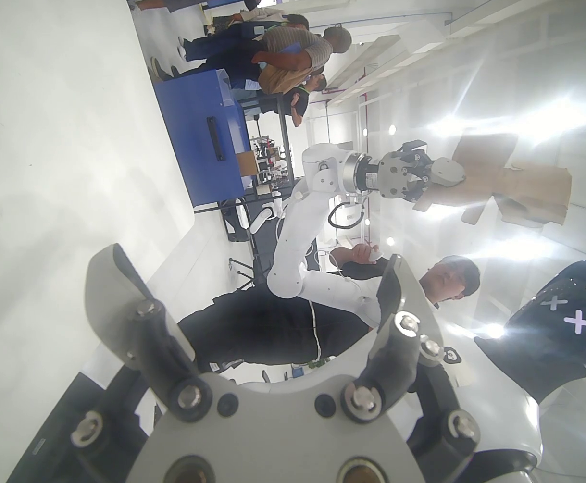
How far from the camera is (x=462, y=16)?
3.946 m

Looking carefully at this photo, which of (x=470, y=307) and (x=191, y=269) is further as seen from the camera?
(x=470, y=307)

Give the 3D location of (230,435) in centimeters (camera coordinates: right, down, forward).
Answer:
(-1.4, 4.5, 5.0)

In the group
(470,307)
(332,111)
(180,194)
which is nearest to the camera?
(180,194)

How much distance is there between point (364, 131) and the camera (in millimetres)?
7023

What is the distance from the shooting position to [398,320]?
0.280ft

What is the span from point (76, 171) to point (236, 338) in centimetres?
89.1

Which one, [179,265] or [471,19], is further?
[471,19]

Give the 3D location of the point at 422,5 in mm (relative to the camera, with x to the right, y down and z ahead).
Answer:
(2431, -4408, 4073)

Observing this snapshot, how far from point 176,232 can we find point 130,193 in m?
0.170

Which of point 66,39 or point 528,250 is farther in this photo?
point 528,250

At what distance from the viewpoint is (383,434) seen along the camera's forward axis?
5.3cm

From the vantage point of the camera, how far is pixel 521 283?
4.091 metres

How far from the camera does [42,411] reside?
0.189 metres

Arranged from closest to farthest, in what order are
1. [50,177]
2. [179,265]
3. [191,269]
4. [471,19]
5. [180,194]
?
[50,177]
[180,194]
[179,265]
[191,269]
[471,19]

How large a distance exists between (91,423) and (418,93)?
269.38 inches

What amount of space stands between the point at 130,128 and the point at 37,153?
0.238 metres

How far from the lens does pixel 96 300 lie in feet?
0.243

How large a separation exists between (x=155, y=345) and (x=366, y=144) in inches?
312.73

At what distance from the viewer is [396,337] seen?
0.261 ft

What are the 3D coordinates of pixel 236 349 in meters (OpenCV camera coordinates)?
(-0.255, 0.486, 1.009)

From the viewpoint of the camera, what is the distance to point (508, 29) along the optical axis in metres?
3.423

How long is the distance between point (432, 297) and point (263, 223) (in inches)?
118.12
